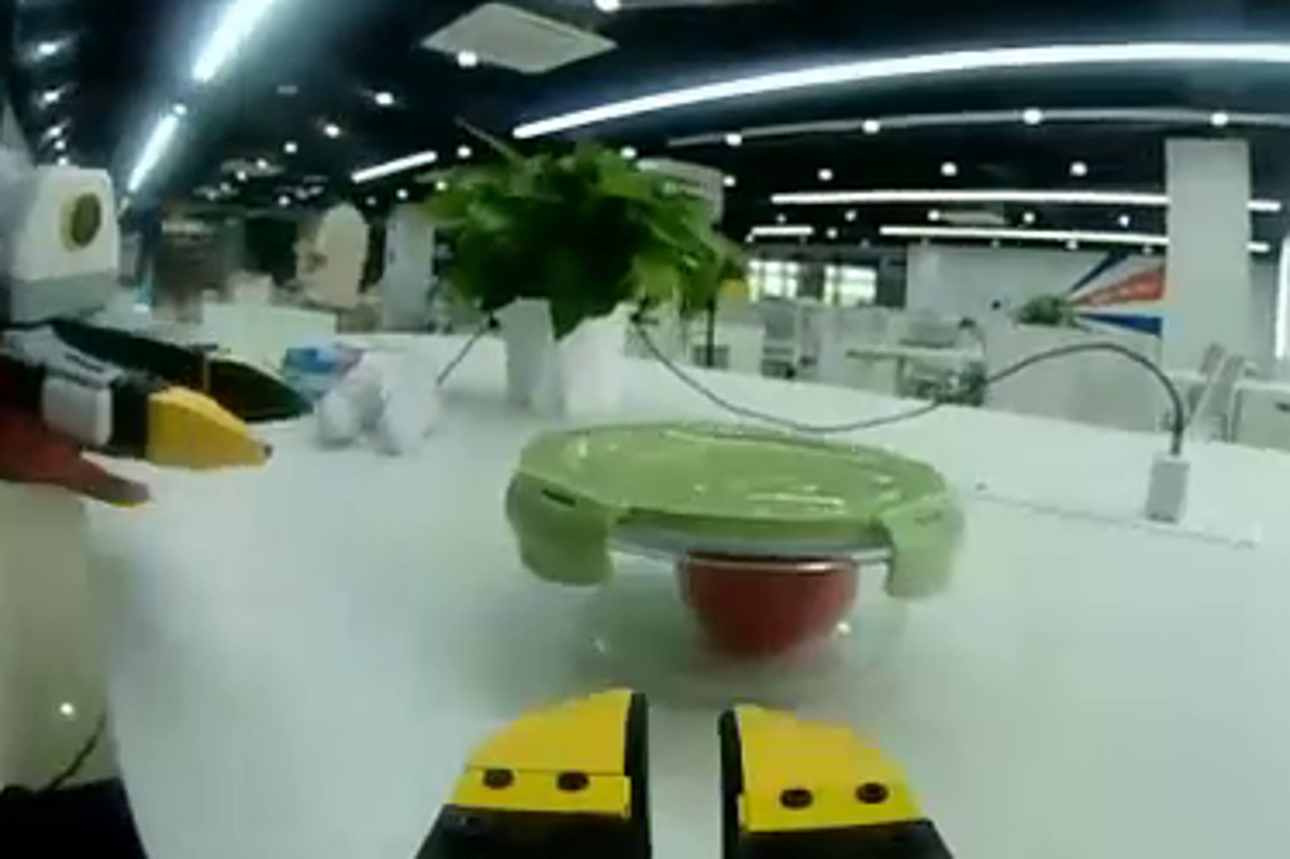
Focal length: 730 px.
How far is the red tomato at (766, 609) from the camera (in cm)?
28.3
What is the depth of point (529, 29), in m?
4.036
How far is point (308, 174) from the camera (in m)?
5.154
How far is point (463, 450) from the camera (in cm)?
58.9
